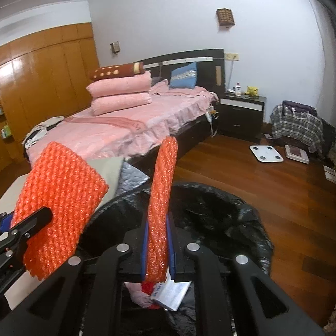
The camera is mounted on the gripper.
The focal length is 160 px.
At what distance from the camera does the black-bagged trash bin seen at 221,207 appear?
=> 0.29 meters
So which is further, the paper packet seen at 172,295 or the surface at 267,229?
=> The surface at 267,229
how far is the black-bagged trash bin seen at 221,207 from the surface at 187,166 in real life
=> 1.03 meters
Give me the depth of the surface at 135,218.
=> 0.33 meters
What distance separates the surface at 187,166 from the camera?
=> 1.32 meters
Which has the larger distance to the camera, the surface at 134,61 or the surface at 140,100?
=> The surface at 134,61
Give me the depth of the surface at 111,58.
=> 2.63 meters
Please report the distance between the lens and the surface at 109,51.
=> 2.53 meters
